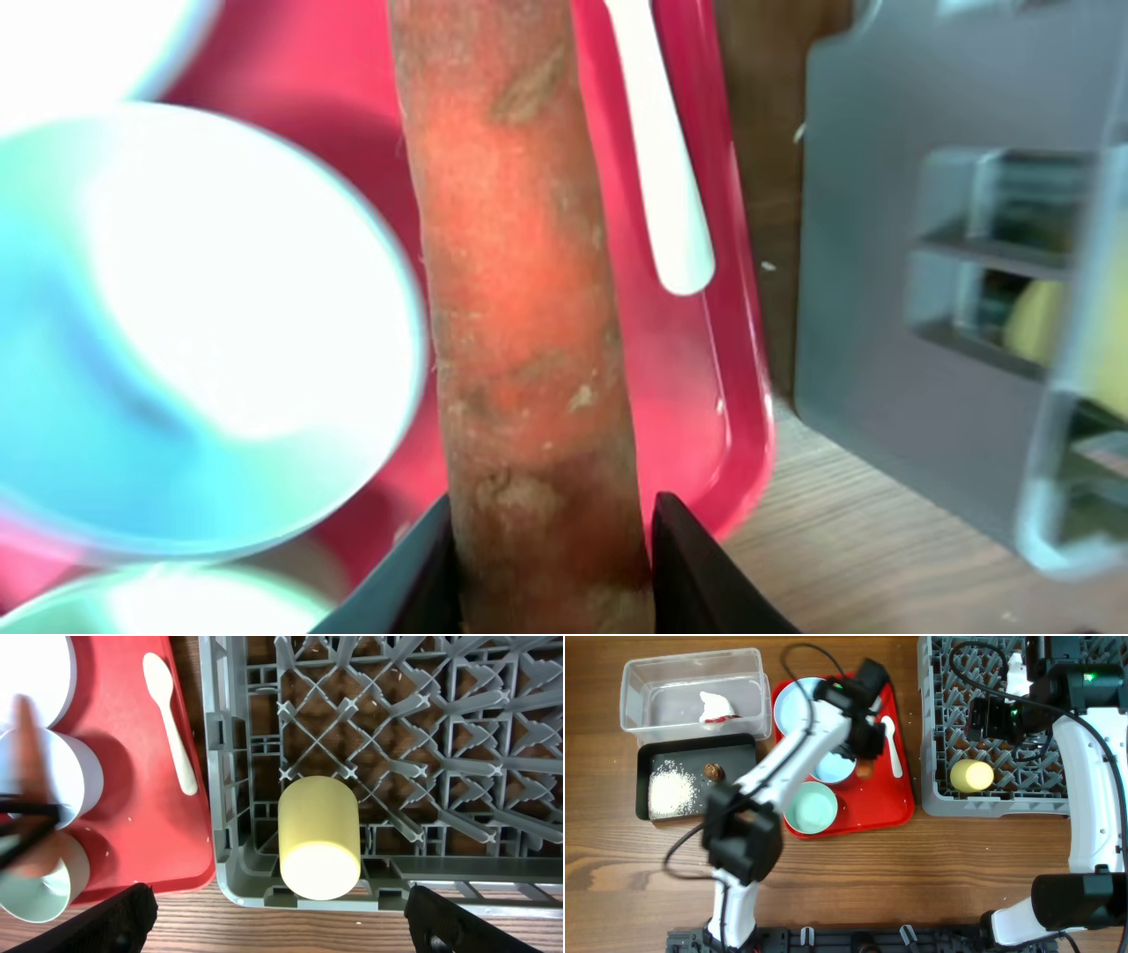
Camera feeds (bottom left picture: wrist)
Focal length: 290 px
State the distance between the gripper fingertips and the yellow cup at <319, 838>. Give it in centimetres. Leave out the unit. 10
